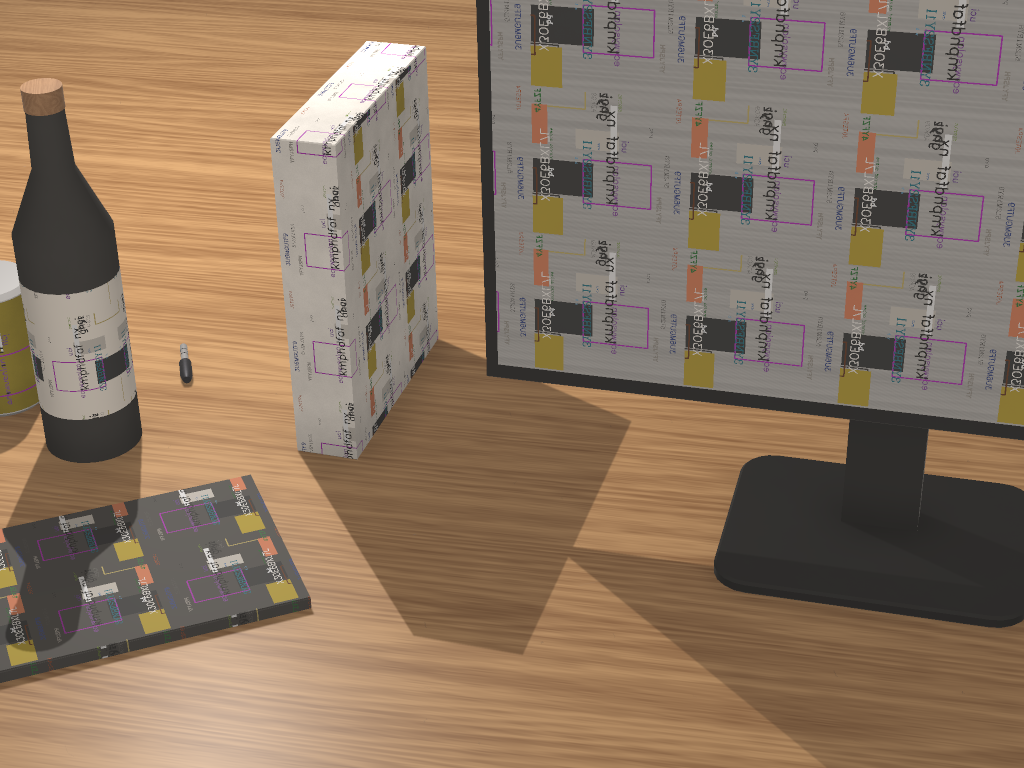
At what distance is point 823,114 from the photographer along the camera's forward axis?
49.69 inches

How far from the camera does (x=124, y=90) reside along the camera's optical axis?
218.9 cm

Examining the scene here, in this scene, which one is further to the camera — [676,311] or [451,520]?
[451,520]

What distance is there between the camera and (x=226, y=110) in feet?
7.004

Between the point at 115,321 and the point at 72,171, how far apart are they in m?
0.123

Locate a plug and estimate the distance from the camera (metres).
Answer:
(185, 364), 1.641 metres

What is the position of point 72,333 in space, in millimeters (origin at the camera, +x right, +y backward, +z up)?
(-332, -1473, 38)

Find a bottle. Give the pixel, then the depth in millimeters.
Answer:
(72, 295), 1457 millimeters

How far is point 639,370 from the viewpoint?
1396 millimetres

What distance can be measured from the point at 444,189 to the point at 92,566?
0.683 metres

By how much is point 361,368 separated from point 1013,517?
50.3 cm

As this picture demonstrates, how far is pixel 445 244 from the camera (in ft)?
6.060

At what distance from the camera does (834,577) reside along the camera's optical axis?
53.95 inches

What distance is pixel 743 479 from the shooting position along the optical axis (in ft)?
4.850

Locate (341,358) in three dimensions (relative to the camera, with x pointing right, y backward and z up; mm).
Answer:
(-130, -1484, 19)

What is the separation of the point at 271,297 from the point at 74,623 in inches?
19.40

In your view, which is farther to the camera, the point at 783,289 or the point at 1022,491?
the point at 1022,491

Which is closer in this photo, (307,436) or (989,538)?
(989,538)

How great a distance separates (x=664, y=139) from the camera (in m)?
1.300
